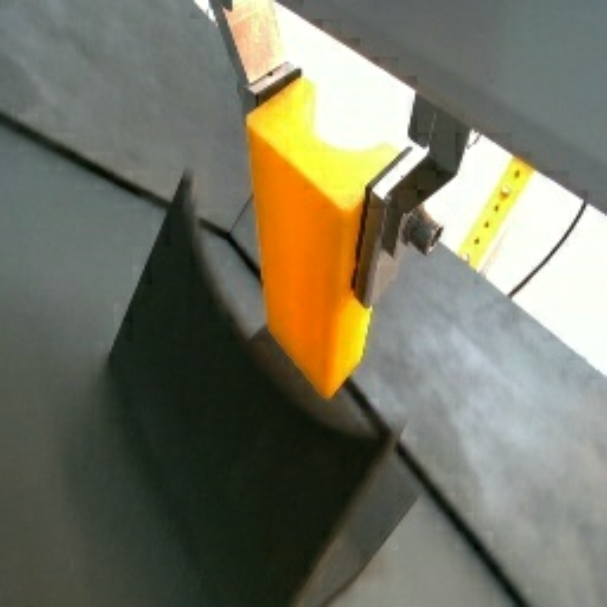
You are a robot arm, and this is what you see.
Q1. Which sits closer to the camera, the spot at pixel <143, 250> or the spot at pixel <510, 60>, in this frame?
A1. The spot at pixel <510, 60> is closer.

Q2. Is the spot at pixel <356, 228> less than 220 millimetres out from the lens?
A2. Yes.

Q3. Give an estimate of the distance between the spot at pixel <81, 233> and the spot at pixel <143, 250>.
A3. Roughly 49 millimetres in a straight line.

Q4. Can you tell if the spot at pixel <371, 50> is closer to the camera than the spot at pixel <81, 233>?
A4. Yes.

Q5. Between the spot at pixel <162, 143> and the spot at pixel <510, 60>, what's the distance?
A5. My estimate is 387 millimetres.

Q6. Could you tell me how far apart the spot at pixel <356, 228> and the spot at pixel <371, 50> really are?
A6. Best guess: 39 millimetres.

